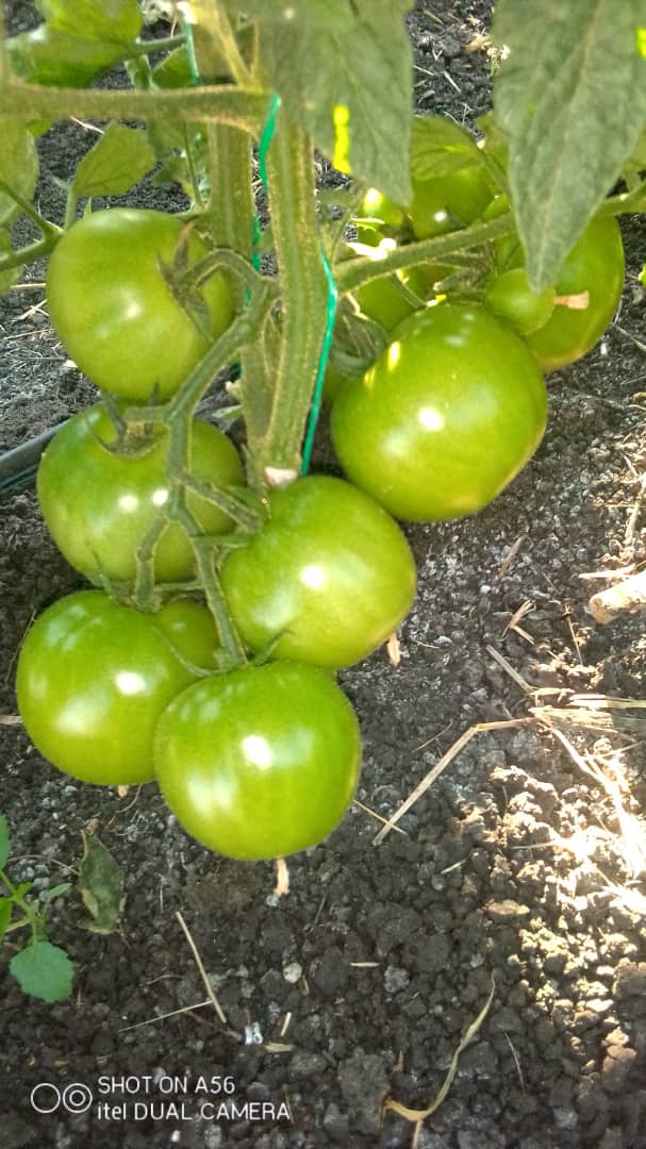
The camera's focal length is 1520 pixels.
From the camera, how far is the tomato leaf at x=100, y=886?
Close to 62.8 centimeters.
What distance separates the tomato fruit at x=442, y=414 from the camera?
I'd say 52.5 centimeters.
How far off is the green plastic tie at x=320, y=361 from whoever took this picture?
The depth is 51.9 centimeters.
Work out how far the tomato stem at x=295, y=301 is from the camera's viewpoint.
47.9 centimeters.
